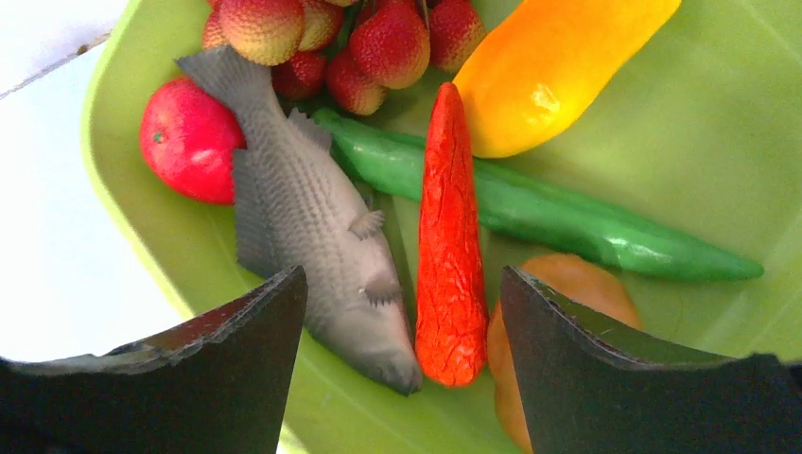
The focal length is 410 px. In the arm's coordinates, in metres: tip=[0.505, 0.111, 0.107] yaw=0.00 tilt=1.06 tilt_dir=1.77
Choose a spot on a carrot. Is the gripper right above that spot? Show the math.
Carrot: pixel (452, 305)
Going straight down, the gripper lands at: (435, 278)
Offset right in the image ≈ 0.007 m
Offset up in the image ≈ -0.013 m
Image right, in the arm's axes = (cos(yaw), sin(yaw)) = (cos(0.00), sin(0.00)) = (1.000, 0.000)
Image up, in the arm's axes = (-sin(yaw), cos(yaw)) = (0.000, 1.000)
Move = offset right × image right + offset up × image up = 0.007 × (1.000, 0.000) + (-0.013) × (0.000, 1.000) = (0.007, -0.013) m
Target = tip + move = (0.505, 0.111) + (0.007, -0.013) = (0.512, 0.098) m
Distance to move = √(0.007² + (-0.013)²) = 0.015 m
Lined up (within 0.02 m)? 0.015 < 0.02, so yes
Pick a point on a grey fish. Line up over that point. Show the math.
Grey fish: pixel (307, 222)
Going straight down, the gripper lands at: (435, 278)
Offset right in the image ≈ -0.065 m
Offset up in the image ≈ 0.029 m
Image right, in the arm's axes = (cos(yaw), sin(yaw)) = (cos(0.00), sin(0.00)) = (1.000, 0.000)
Image up, in the arm's axes = (-sin(yaw), cos(yaw)) = (0.000, 1.000)
Move = offset right × image right + offset up × image up = -0.065 × (1.000, 0.000) + 0.029 × (0.000, 1.000) = (-0.065, 0.029) m
Target = tip + move = (0.505, 0.111) + (-0.065, 0.029) = (0.440, 0.140) m
Distance to move = √((-0.065)² + 0.029²) = 0.071 m
Lined up already (within 0.02 m)? 0.071 ≥ 0.02, so no
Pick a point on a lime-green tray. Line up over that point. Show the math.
Lime-green tray: pixel (680, 147)
Going straight down, the gripper lands at: (435, 278)
Offset right in the image ≈ 0.116 m
Offset up in the image ≈ 0.064 m
Image right, in the arm's axes = (cos(yaw), sin(yaw)) = (cos(0.00), sin(0.00)) = (1.000, 0.000)
Image up, in the arm's axes = (-sin(yaw), cos(yaw)) = (0.000, 1.000)
Move = offset right × image right + offset up × image up = 0.116 × (1.000, 0.000) + 0.064 × (0.000, 1.000) = (0.116, 0.064) m
Target = tip + move = (0.505, 0.111) + (0.116, 0.064) = (0.621, 0.175) m
Distance to move = √(0.116² + 0.064²) = 0.132 m
Lined up already (within 0.02 m)? 0.132 ≥ 0.02, so no
